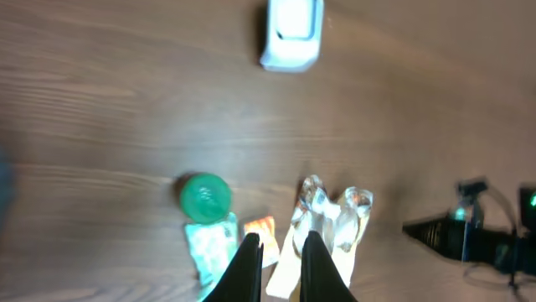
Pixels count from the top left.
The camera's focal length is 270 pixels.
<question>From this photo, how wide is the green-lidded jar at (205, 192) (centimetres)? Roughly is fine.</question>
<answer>7cm</answer>
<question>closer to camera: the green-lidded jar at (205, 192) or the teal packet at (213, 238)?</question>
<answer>the green-lidded jar</answer>
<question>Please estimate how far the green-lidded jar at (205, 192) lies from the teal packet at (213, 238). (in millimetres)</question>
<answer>98mm</answer>
